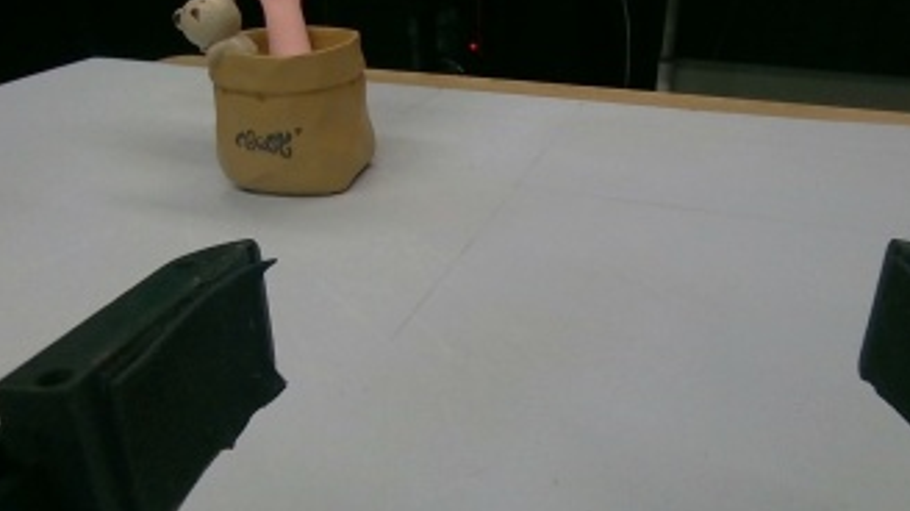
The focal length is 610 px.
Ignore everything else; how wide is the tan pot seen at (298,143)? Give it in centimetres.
7.6 cm
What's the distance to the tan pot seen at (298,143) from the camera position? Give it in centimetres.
30.6 cm
